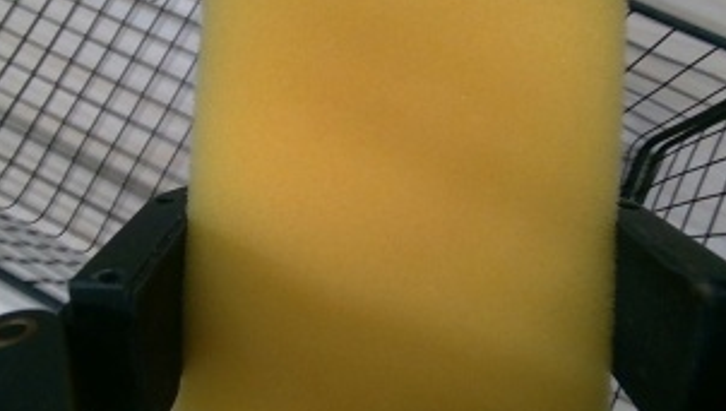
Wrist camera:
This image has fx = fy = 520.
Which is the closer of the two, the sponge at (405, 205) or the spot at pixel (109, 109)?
the sponge at (405, 205)

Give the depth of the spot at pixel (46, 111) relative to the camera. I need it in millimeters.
221 mm

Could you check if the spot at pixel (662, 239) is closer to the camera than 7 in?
yes

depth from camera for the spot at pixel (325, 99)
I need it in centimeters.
7.8 cm

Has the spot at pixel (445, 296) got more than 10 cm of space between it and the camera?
no

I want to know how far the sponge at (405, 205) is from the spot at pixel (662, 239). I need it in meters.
0.037 m

